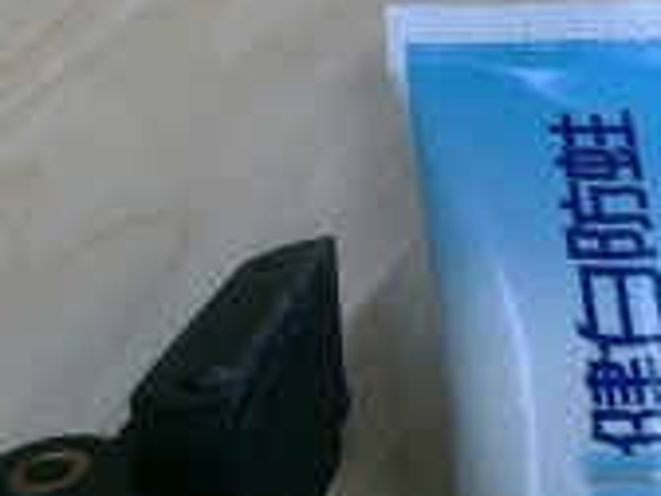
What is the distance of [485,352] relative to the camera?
0.292ft

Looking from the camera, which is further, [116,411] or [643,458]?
[116,411]

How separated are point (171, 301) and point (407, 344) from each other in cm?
3.2

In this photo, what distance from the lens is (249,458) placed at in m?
0.071

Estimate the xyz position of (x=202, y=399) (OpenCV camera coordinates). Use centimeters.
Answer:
(-0.9, 1.2, 6.9)

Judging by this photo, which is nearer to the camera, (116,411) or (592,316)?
(592,316)

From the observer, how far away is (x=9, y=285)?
0.414 feet

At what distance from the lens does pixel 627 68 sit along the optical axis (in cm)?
9.9

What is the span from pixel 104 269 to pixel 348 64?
0.043 metres

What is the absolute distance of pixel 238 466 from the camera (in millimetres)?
69

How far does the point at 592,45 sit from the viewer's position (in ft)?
0.334

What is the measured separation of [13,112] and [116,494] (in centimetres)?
8.2

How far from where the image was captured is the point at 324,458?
0.287 ft

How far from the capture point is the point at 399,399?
0.361 ft

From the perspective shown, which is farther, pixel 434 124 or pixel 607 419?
pixel 434 124

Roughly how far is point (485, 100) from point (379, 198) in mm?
23

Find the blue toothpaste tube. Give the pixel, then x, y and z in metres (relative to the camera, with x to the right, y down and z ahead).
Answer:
[651, 379], at (0.032, 0.013, 0.082)

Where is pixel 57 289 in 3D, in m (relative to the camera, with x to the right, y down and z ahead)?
(-0.035, 0.005, 0.124)
